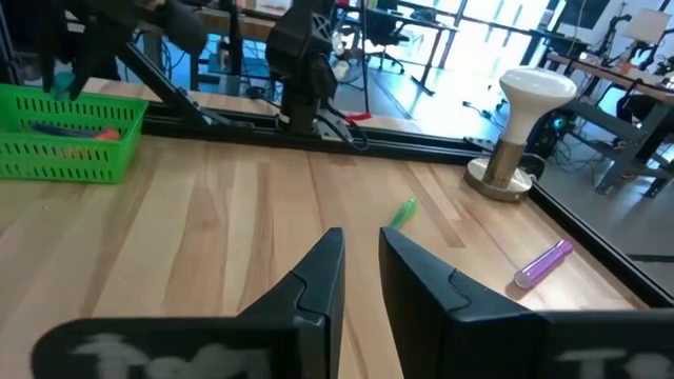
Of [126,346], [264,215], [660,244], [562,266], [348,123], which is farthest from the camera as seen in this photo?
[660,244]

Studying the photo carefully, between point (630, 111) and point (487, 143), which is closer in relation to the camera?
point (487, 143)

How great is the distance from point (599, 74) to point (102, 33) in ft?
11.51

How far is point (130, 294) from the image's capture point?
258 mm

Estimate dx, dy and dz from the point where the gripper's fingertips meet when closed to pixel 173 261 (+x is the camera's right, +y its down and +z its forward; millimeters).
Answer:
(-148, 45, 183)

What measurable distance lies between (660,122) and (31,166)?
344.1 cm

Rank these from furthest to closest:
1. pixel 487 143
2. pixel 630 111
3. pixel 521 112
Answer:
pixel 630 111 > pixel 487 143 > pixel 521 112

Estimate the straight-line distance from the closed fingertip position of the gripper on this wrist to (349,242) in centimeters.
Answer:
25.4

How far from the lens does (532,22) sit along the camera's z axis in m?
3.91

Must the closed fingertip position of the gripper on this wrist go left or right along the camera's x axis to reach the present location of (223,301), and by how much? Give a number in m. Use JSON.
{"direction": "left", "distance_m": 0.098}

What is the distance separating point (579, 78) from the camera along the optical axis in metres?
3.25

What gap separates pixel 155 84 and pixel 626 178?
378.3 cm

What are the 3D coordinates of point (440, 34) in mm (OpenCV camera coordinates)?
(1280, -1846, 4133)

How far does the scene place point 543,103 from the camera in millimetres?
436

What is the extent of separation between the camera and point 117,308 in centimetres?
24.5

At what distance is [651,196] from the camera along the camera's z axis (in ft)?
9.42

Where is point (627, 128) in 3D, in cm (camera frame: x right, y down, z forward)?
(224.5, -44.4, 260.9)

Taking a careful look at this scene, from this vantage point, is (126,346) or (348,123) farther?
(348,123)

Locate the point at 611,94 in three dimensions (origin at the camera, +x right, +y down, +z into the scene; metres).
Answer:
(2.486, -0.832, 3.054)

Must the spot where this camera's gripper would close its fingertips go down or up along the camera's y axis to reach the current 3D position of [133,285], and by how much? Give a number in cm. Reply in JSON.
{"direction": "down", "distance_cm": 5.8}

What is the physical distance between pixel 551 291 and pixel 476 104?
13.026 feet

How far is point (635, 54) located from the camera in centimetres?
271.9

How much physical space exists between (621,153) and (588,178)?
0.33m

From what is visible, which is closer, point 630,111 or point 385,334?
point 385,334

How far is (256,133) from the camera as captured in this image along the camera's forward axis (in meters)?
0.48

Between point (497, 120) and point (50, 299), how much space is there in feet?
12.98

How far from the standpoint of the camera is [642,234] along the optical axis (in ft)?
7.45
